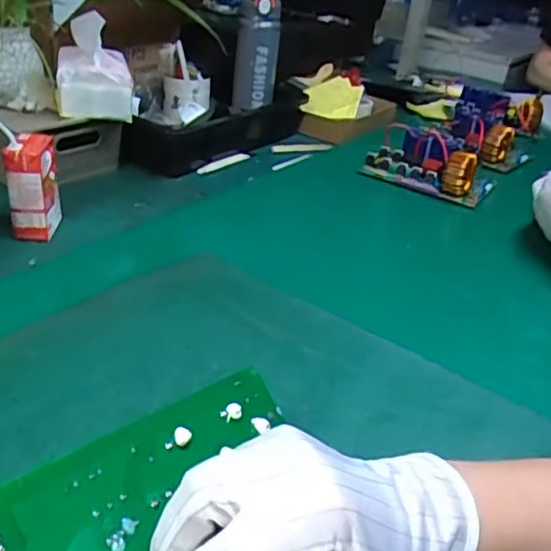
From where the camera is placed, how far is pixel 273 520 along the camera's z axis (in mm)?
224

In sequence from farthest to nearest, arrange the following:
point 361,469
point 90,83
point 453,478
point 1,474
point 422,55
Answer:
point 422,55 → point 90,83 → point 1,474 → point 453,478 → point 361,469

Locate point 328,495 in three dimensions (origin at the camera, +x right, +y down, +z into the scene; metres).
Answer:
(0.020, 0.085, 0.231)

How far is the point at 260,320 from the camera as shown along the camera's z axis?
1.902 feet

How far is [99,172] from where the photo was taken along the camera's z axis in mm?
833

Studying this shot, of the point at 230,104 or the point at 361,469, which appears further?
the point at 230,104

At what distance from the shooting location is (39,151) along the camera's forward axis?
24.37 inches

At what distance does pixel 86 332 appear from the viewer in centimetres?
51.8

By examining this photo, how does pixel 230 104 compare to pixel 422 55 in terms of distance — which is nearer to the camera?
pixel 230 104

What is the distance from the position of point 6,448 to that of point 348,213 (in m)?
0.640

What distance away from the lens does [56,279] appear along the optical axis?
63.6 centimetres

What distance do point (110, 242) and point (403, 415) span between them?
0.409 meters

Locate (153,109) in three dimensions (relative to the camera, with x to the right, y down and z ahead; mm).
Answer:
(-209, -286, 1017)

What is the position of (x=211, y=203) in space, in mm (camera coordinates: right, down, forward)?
(-90, -102, 840)

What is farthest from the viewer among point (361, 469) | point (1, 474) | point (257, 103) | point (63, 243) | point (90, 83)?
point (257, 103)

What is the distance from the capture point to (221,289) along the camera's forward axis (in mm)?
616

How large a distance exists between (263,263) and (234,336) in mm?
310

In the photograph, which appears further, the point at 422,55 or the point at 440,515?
the point at 422,55

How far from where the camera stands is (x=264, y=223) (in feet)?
2.962

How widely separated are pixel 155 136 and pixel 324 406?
0.507 metres

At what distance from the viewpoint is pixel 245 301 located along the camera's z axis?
0.601 m

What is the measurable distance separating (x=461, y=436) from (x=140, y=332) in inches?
11.26

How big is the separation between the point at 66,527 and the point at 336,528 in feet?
0.338
